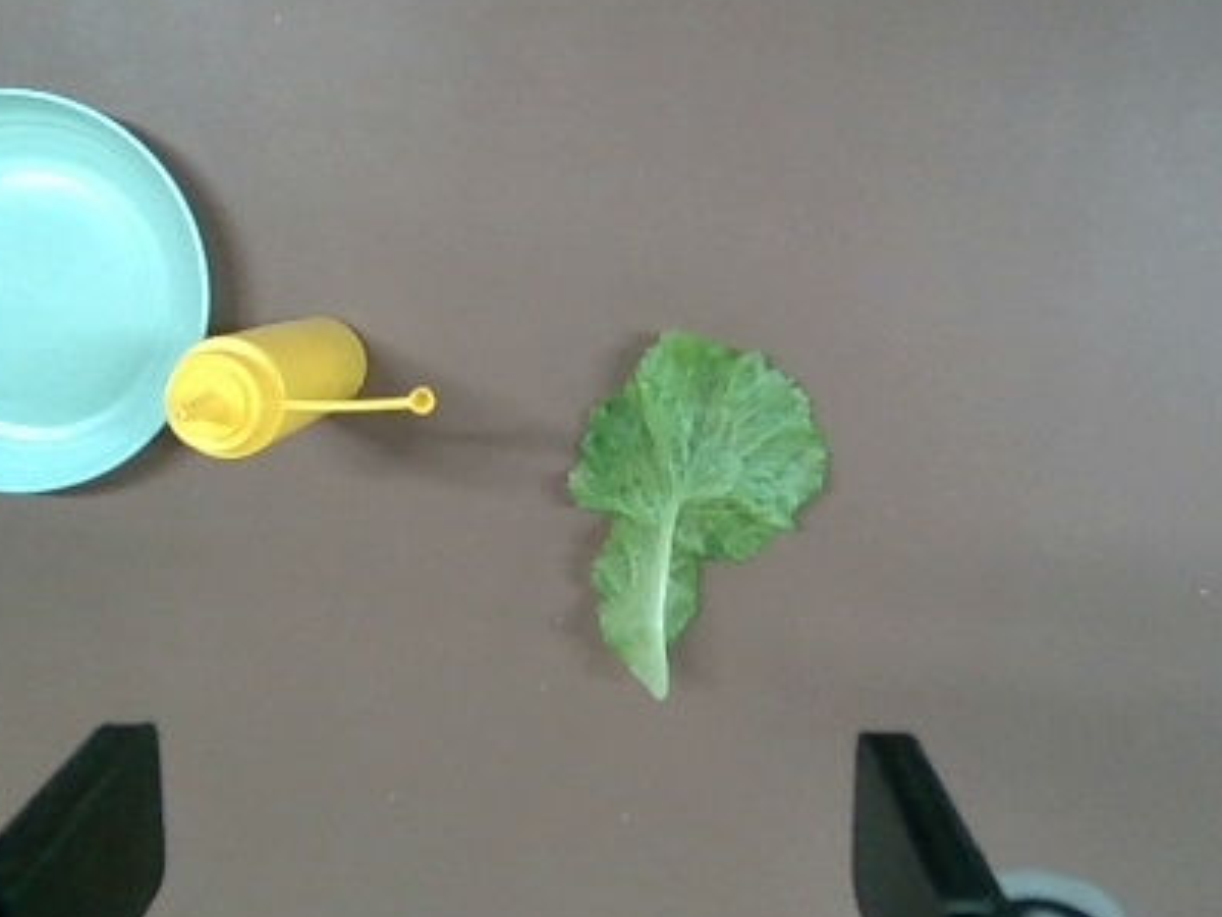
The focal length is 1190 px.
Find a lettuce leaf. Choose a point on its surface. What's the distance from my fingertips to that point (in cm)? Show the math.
Where the fingertips would meet: pixel (519, 760), depth ~ 16.4 cm
Lettuce leaf: pixel (682, 478), depth ~ 57.7 cm
Forward = object depth - fingertip depth = 57.7 - 16.4 = 41.3 cm
Right of the fingertips ~ 5.2 cm
Down from the fingertips ~ 1.3 cm
Straight-line distance = sqrt(forward**2 + right**2 + down**2) = sqrt(41.3**2 + 5.2**2 + 1.3**2) = 41.6 cm
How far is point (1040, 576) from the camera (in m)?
0.596
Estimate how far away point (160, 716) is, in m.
0.618
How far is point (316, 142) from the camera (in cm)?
59.1
